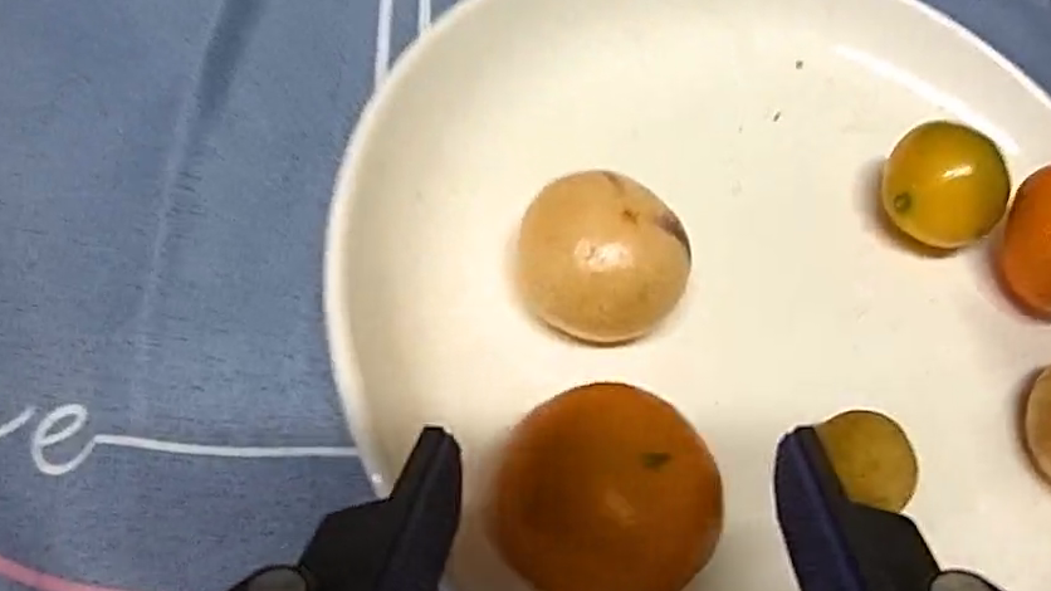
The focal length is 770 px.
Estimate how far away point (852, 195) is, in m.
0.24
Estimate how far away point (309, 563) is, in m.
0.08
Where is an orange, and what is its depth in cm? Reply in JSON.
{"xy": [611, 504], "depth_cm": 12.9}
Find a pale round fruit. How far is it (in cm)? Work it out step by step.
Location: (604, 260)
Edge pixels: (523, 219), (681, 297)
Apparent size = √((681 - 523)² + (297 - 219)²) = 176 px
Actual size ≈ 4.0 cm
Distance from the camera = focal length · actual size / apparent size = 770 · 4.0 / 176 = 17.5 cm
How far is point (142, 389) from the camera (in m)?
0.16
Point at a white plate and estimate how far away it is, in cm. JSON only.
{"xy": [743, 79], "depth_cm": 25.3}
